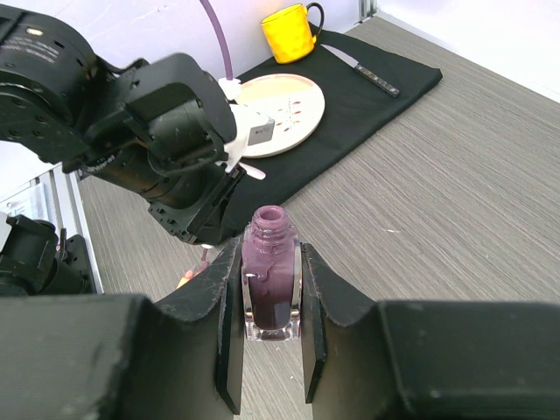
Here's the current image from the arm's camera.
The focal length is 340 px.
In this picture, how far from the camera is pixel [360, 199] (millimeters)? around 475 mm
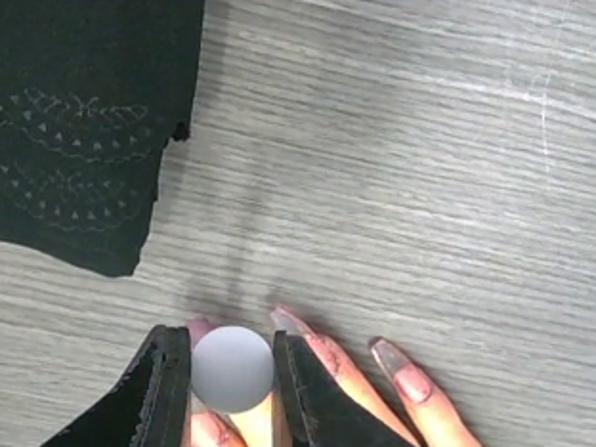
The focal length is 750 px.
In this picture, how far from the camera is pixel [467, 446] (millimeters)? around 208 mm
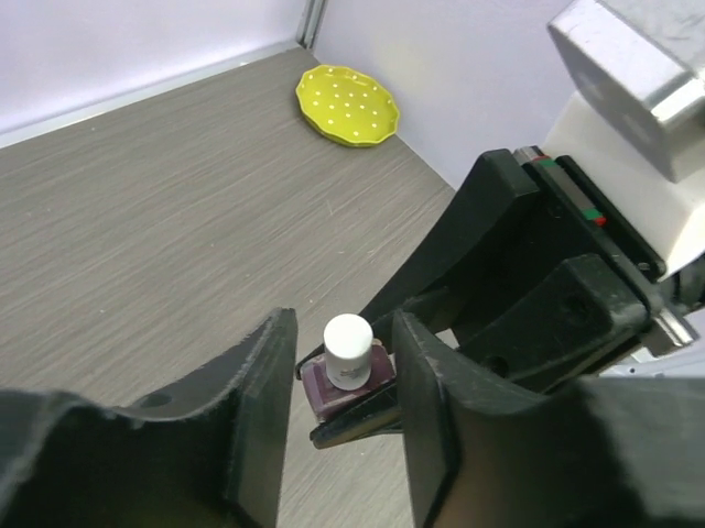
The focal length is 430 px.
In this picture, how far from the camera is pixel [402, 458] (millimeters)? around 527 mm
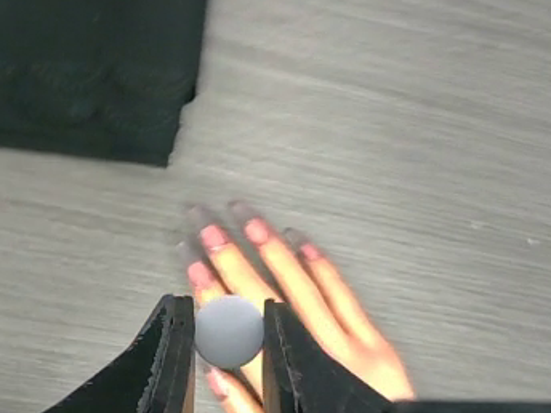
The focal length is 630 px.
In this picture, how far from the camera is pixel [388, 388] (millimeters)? around 307 mm
